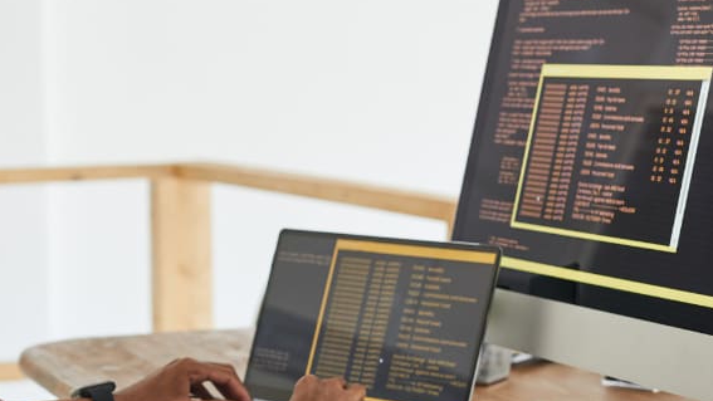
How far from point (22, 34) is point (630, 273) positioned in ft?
12.6

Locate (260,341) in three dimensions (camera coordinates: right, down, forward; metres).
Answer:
(-0.10, 0.15, 1.50)

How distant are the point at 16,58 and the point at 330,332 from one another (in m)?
3.62

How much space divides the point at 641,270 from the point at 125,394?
49 centimetres

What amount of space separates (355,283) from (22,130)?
3598mm

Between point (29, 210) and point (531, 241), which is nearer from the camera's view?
point (531, 241)

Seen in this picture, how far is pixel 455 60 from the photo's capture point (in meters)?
5.66

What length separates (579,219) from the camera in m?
1.38

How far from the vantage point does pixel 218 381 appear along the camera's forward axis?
138cm

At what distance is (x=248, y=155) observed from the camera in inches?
210

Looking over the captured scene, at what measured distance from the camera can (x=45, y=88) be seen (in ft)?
16.1

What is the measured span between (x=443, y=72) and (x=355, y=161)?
0.51 meters

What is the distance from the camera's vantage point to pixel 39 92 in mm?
4877

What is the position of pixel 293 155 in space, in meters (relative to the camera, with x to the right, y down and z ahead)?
(-0.24, -0.17, 5.40)

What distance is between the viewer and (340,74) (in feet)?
17.9

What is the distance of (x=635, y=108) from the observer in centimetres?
135

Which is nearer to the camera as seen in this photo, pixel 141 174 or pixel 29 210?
pixel 141 174

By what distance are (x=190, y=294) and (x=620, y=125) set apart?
2.11 metres

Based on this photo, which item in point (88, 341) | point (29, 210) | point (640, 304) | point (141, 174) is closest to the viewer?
point (640, 304)

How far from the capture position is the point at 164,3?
203 inches

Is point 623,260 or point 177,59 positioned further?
point 177,59

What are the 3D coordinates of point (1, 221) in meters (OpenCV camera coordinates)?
(-1.20, 0.07, 4.80)

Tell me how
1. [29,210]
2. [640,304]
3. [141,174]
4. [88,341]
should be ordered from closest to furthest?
[640,304] < [88,341] < [141,174] < [29,210]
